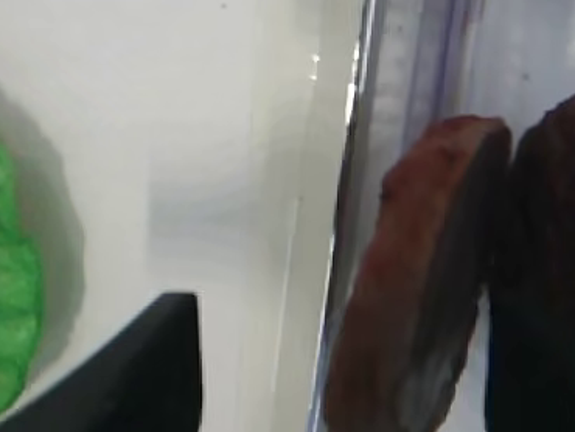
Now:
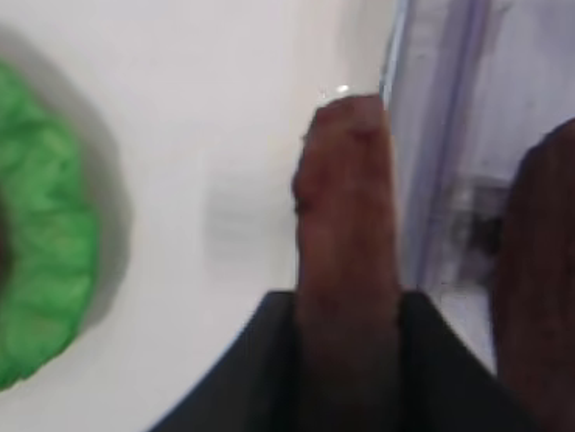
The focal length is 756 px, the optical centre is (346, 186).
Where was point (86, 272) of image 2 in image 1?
[31, 313]
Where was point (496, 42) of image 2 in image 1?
[484, 6]
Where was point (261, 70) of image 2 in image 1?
[217, 60]
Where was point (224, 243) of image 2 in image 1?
[194, 257]
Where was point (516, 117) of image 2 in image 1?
[513, 90]
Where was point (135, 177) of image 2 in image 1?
[86, 193]
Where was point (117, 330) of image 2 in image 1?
hidden
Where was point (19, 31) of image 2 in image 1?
out of view
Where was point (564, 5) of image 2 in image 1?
out of view
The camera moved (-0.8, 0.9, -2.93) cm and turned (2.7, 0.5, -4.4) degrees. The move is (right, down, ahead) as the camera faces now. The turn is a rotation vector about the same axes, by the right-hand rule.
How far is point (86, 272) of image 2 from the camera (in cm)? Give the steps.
In image 1: (31, 313)
Lens distortion: small
Without the rotation = (31, 313) rotated by (-2.7, -0.5, 4.4) degrees = (10, 325)
Shift in x = 10 - 86 = -76 px
Pixels from centre = 10 - 346 = -336 px
Depth = (focal length * move right - pixels from centre * move ahead) / shift = (756 * (-0.8) - (-336) * (-2.93)) / (-76) = (-604.8 - 984.48) / (-76) = -1589.28 / (-76) = 20.9 cm
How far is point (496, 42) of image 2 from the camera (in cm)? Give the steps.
In image 1: (484, 6)
Lens distortion: small
Without the rotation = (484, 6) rotated by (-2.7, -0.5, 4.4) degrees = (488, 54)
Shift in y = 54 - 42 = 12 px
Pixels from centre = 54 - 186 = -132 px
Depth = (focal length * move down - pixels from centre * move ahead) / shift = (756 * 0.9 - (-132) * (-2.93)) / 12 = (680.4 - 386.76) / 12 = 293.64 / 12 = 24.5 cm
